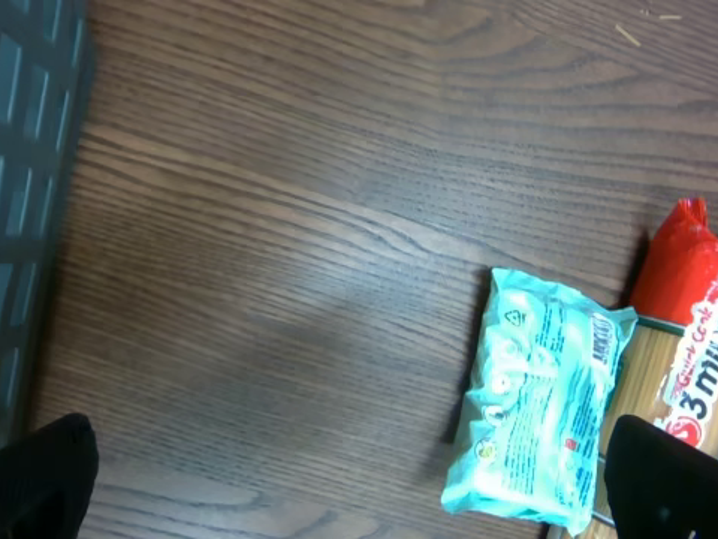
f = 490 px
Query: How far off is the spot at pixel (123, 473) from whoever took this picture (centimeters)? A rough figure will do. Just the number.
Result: 25
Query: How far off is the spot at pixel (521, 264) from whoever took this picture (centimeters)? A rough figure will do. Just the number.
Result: 28
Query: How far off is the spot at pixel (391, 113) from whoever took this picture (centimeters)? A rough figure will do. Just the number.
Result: 27
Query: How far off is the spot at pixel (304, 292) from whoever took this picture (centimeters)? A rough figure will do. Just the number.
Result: 26
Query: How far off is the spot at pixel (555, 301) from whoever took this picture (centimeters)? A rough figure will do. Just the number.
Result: 26
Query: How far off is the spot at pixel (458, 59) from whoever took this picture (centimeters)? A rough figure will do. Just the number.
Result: 27
